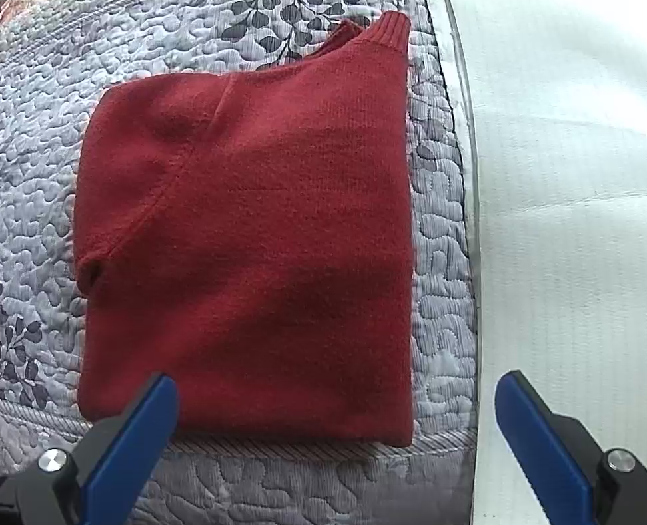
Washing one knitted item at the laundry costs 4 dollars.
Query: How far off is the point at (x=396, y=75) from whoever took this picture? (in cm)
Result: 27.2cm
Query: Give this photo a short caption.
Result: Folded red sweater on quilted bedding
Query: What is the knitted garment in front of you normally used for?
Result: Keeping the upper body warm
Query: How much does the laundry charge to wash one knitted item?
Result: 4 dollars
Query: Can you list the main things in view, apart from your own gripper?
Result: Folded red sweater, grey quilted bedspread, pale textured sheet
Query: What's the camera depth reading for the point at (x=67, y=76)? (in cm)
Result: 34.7cm
Query: I'd like to know which is nearer the camera: the point at (x=55, y=30) or the point at (x=491, y=341).
Result: the point at (x=491, y=341)
Query: What distance separates the white textured sheet @ (x=616, y=230) from the camera? (in cm)
Result: 24.7cm
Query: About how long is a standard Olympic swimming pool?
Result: A standard Olympic swimming pool is 50 metres long.
